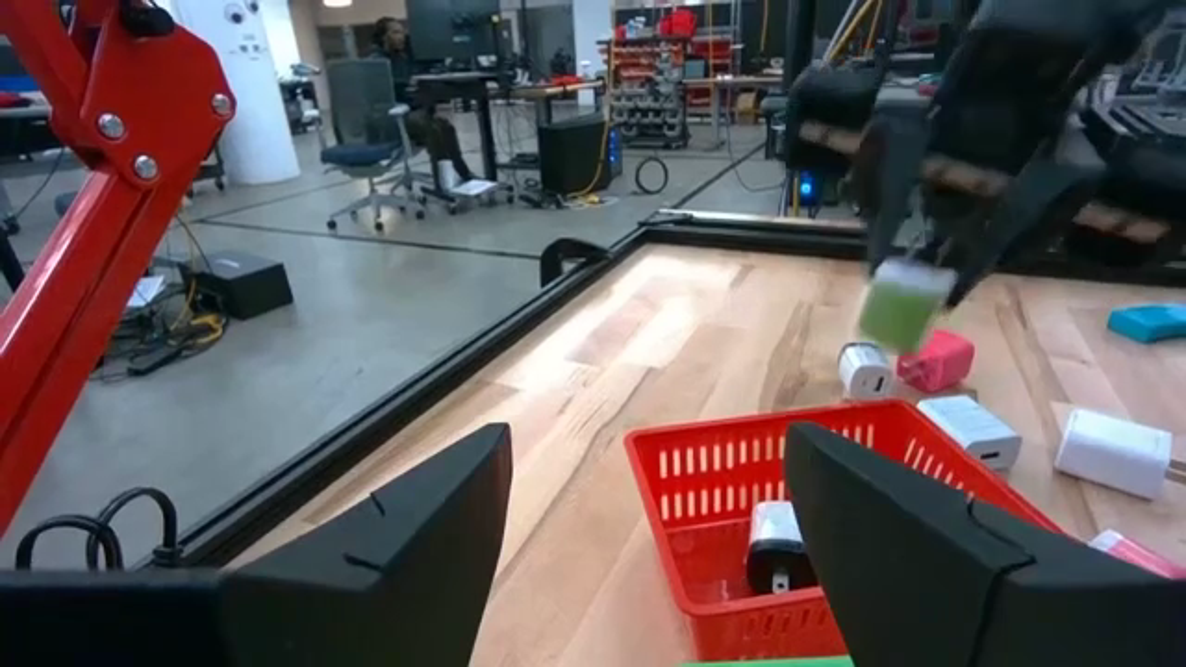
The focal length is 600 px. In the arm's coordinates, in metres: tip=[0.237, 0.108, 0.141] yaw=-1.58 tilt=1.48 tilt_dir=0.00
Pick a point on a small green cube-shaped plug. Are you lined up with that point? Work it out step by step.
Small green cube-shaped plug: pixel (912, 286)
Where the gripper would land, going straight down: below the image
Gap right in the image ≈ 0.125 m
Gap up in the image ≈ 0.155 m
Image right, in the arm's axes = (cos(yaw), sin(yaw)) = (cos(-1.58), sin(-1.58)) = (-0.009, -1.000)
Image up, in the arm's axes = (-sin(yaw), cos(yaw)) = (1.000, -0.009)
Move = gap right × image right + gap up × image up = 0.125 × (-0.009, -1.000) + 0.155 × (1.000, -0.009) = (0.154, -0.126) m
Target = tip + move = (0.237, 0.108) + (0.154, -0.126) = (0.391, -0.018) m
Distance to move = √(0.154² + (-0.126)²) = 0.199 m
Lined up (within 0.02 m)? 0.199 ≥ 0.02, so no
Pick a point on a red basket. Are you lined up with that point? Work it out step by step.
Red basket: pixel (706, 465)
Where the gripper would land, going straight down: below the image
Gap right in the image ≈ 0.037 m
Gap up in the image ≈ 0.160 m
Image right, in the arm's axes = (cos(yaw), sin(yaw)) = (cos(-1.58), sin(-1.58)) = (-0.009, -1.000)
Image up, in the arm's axes = (-sin(yaw), cos(yaw)) = (1.000, -0.009)
Move = gap right × image right + gap up × image up = 0.037 × (-0.009, -1.000) + 0.160 × (1.000, -0.009) = (0.160, -0.038) m
Target = tip + move = (0.237, 0.108) + (0.160, -0.038) = (0.397, 0.070) m
Distance to move = √(0.160² + (-0.038)²) = 0.164 m
Lined up (within 0.02 m)? 0.164 ≥ 0.02, so no
